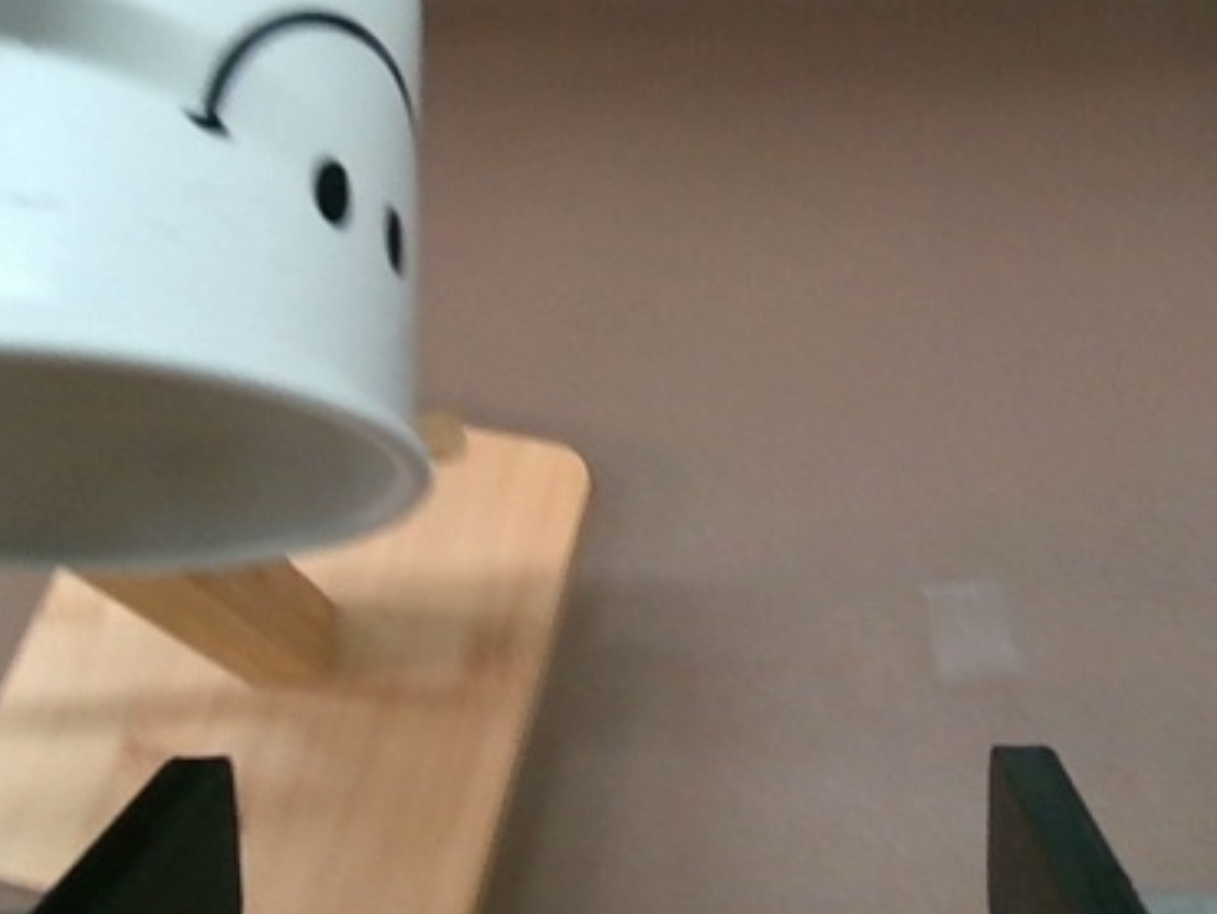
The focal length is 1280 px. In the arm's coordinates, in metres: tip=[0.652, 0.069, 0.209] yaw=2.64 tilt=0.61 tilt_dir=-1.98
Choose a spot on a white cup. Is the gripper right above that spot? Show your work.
White cup: pixel (57, 123)
Where the gripper would land: (725, 905)
Gap right in the picture ≈ -0.052 m
Gap up in the picture ≈ 0.057 m
Picture right, in the arm's axes = (cos(yaw), sin(yaw)) = (cos(2.64), sin(2.64)) = (-0.877, 0.481)
Picture up, in the arm's axes = (-sin(yaw), cos(yaw)) = (-0.481, -0.877)
Move = gap right * picture right + gap up * picture up = -0.052 * (-0.877, 0.481) + 0.057 * (-0.481, -0.877) = (0.018, -0.075) m
New position = tip + move = (0.652, 0.069) + (0.018, -0.075) = (0.670, -0.006) m
Distance to move = sqrt(0.018^2 + (-0.075)^2) = 0.077 m
Lined up (within 0.02 m)? 0.077 >= 0.02, so no
